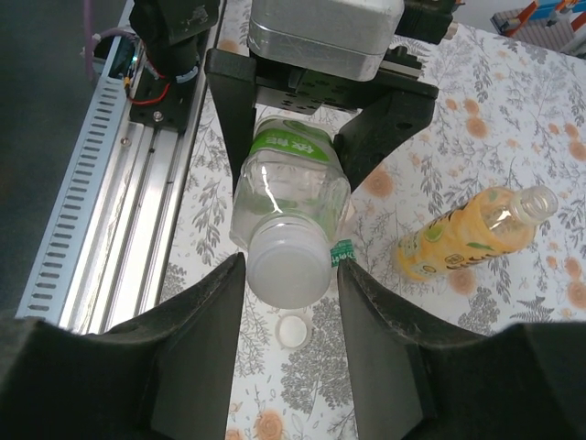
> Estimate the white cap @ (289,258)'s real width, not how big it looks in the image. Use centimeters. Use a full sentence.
The white cap @ (289,258) has a width of 3.3 cm.
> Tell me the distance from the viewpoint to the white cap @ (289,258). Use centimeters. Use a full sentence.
From where the picture was taken, the white cap @ (289,258) is about 13.9 cm away.
